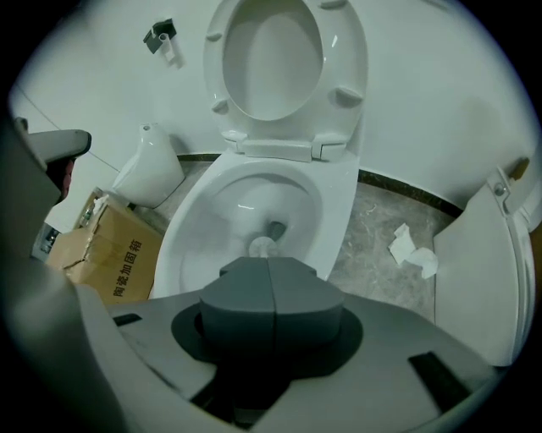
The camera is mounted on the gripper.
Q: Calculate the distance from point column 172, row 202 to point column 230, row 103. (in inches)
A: 39.4 in
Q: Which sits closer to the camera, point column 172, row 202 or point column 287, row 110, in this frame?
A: point column 287, row 110
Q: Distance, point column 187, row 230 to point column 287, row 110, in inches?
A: 13.7 in
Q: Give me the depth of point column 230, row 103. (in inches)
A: 9.1 in
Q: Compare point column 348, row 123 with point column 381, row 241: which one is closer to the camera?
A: point column 348, row 123
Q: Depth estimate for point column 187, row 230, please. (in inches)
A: 10.1 in
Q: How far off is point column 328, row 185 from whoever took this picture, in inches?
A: 8.7 in
